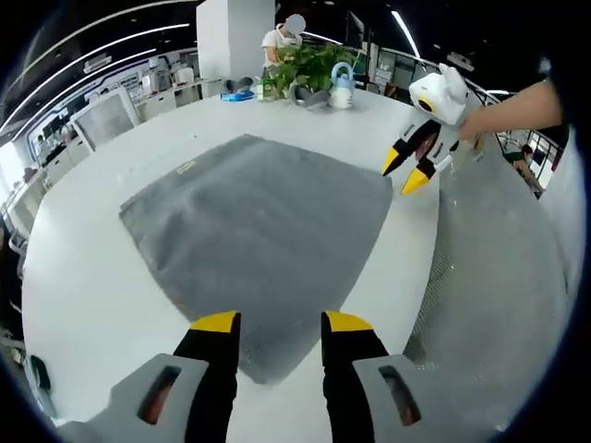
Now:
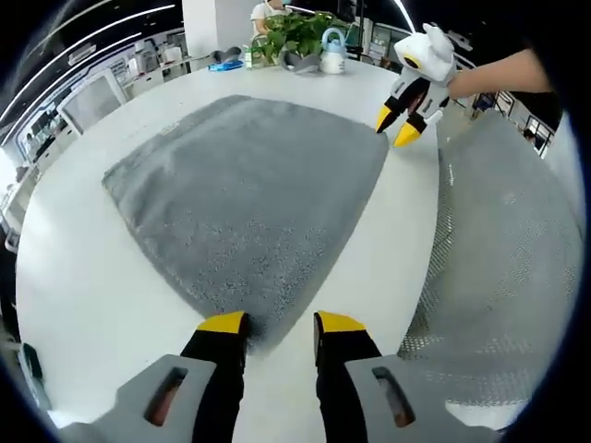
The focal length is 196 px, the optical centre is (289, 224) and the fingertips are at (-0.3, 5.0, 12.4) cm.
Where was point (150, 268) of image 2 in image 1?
[172, 308]
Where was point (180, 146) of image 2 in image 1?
[198, 189]
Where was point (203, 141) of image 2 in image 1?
[220, 187]
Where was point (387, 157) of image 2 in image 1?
[391, 205]
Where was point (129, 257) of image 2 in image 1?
[149, 294]
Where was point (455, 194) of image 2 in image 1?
[452, 236]
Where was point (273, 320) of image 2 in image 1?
[283, 357]
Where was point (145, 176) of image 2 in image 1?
[165, 219]
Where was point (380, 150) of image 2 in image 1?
[386, 199]
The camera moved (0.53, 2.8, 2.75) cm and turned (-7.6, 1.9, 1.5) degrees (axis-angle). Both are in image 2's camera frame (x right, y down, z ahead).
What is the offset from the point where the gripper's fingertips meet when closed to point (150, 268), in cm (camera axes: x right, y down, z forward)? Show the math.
Match in image 1: (172, 308)
Lens distortion: too large to triangulate
Depth ≈ 13.9 cm
Right of the camera ≈ -12.5 cm
Down from the camera ≈ 3.9 cm
From the fingertips = (right, down, depth) − fingertips = (-12.5, 3.9, 13.9) − (-0.3, 5.0, 12.4) = (-12.2, -1.1, 1.5) cm
Is that point where the fingertips would close? no
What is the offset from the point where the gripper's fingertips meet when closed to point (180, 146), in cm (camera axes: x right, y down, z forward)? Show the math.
Match in image 1: (198, 189)
Lens distortion: too large to triangulate
Depth ≈ 24.3 cm
Right of the camera ≈ -16.3 cm
Down from the camera ≈ -11.7 cm
From the fingertips = (right, down, depth) − fingertips = (-16.3, -11.7, 24.3) − (-0.3, 5.0, 12.4) = (-16.0, -16.7, 11.9) cm
Is that point where the fingertips would close? no
